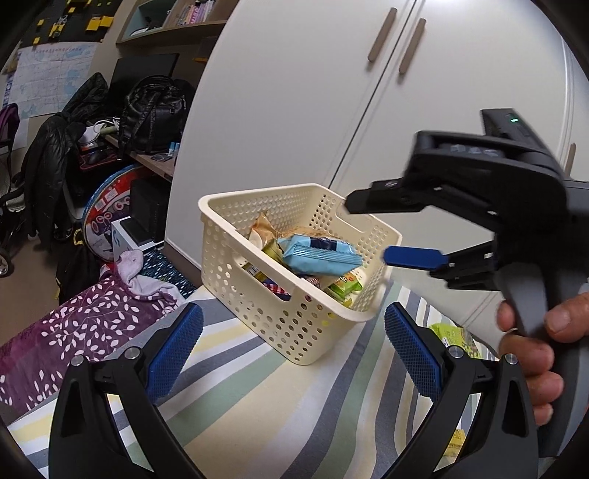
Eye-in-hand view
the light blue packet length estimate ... 7.7 centimeters
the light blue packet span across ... 3.5 centimeters
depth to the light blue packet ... 21.1 centimeters
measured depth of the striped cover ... 11.9 centimeters
